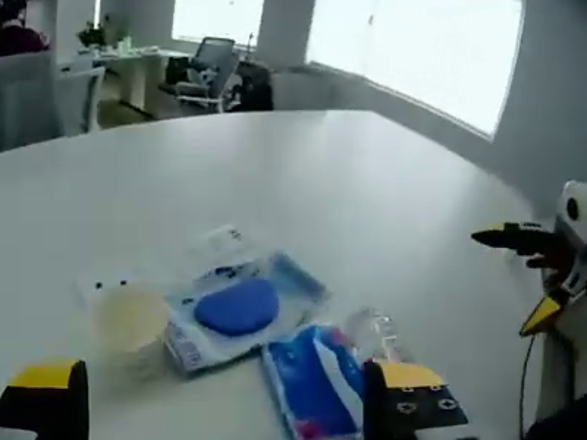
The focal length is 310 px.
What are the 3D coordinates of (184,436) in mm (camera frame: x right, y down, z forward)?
(-92, 203, 225)

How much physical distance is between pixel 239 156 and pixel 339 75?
7.005 feet

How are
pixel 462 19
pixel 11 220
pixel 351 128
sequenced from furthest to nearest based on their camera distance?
pixel 462 19 → pixel 351 128 → pixel 11 220

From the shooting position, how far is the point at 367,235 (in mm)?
574

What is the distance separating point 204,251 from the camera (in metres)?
0.444

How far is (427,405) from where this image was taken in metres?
0.076

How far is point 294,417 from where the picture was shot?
262 mm

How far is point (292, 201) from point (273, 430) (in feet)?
1.435

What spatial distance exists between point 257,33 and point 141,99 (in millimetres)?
1622

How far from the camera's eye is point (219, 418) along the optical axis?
251 mm

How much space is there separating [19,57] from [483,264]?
1.376 metres

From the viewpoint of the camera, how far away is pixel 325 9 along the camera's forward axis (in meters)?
2.387

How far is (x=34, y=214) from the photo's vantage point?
0.405 meters

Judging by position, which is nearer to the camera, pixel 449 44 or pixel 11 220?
pixel 11 220

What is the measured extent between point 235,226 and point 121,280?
0.212 m

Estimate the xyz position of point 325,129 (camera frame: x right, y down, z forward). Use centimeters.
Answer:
(11.9, -32.2, 108.8)

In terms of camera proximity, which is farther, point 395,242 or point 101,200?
point 395,242

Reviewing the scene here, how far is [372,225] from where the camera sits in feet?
1.994

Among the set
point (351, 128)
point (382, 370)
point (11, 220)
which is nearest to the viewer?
point (382, 370)

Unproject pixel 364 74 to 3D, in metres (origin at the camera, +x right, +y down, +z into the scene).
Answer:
(0.639, -1.214, 2.382)

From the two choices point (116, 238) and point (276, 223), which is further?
point (276, 223)

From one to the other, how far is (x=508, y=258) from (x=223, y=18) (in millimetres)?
3794

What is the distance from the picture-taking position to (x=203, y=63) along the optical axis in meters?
2.555
